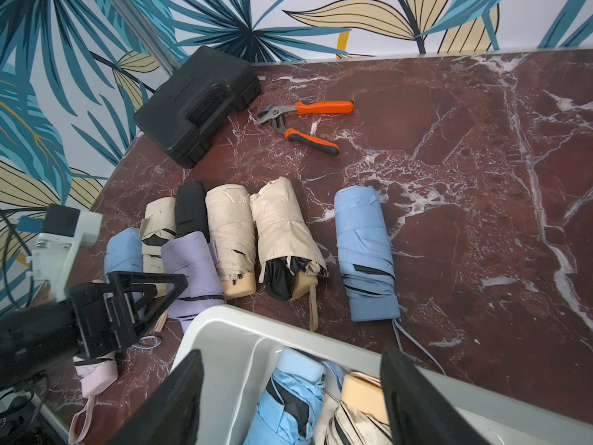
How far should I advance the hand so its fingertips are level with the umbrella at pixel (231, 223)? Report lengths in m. About 0.267m along the axis.
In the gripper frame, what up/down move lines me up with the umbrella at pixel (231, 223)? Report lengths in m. The gripper should go 0.083m down.
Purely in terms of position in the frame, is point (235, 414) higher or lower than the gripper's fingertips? Point (235, 414) is lower in the frame.
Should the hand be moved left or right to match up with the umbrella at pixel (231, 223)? It's left for the umbrella at pixel (231, 223).
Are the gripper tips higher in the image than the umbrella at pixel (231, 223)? No.
